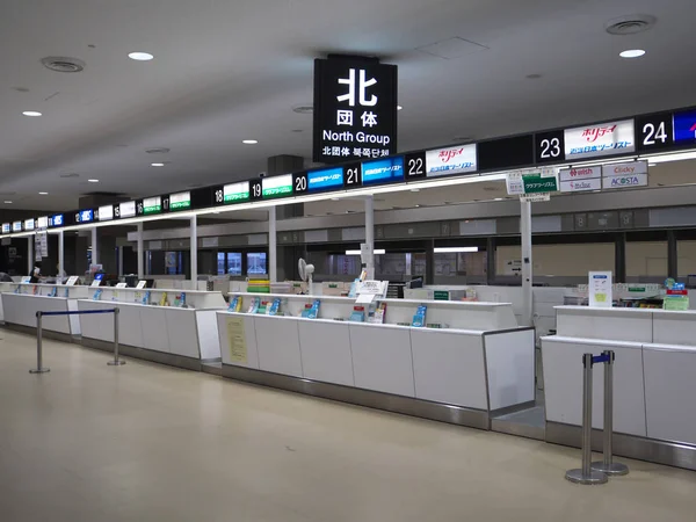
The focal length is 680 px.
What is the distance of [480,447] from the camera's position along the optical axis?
5.80 meters

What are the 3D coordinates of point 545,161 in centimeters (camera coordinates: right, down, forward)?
(184, -92, 634)

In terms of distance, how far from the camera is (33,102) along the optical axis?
869 centimetres

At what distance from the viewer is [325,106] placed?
6617 millimetres

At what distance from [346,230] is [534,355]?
7567mm

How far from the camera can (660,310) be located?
5.45 metres

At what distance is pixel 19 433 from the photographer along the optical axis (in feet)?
20.9

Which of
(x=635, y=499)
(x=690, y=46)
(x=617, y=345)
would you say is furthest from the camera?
(x=690, y=46)

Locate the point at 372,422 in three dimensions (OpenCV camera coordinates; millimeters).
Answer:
(246, 1593, 6711)

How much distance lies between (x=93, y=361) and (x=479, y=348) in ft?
24.2

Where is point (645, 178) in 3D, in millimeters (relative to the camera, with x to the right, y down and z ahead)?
(2493, -695, 5711)

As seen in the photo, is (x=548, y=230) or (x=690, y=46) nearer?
(x=690, y=46)

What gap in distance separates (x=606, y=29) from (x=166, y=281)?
10780mm

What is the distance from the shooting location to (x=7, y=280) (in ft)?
68.1

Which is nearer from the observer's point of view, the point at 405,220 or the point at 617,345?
the point at 617,345

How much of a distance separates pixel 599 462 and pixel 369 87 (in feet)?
13.3

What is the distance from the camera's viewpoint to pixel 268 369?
8703 mm

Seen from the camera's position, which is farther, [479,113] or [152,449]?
[479,113]

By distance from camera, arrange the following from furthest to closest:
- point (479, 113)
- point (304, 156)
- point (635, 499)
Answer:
1. point (304, 156)
2. point (479, 113)
3. point (635, 499)

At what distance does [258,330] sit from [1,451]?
11.9 ft

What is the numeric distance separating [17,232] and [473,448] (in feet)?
57.3

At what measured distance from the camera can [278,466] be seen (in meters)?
5.25

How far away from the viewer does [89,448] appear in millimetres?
5832
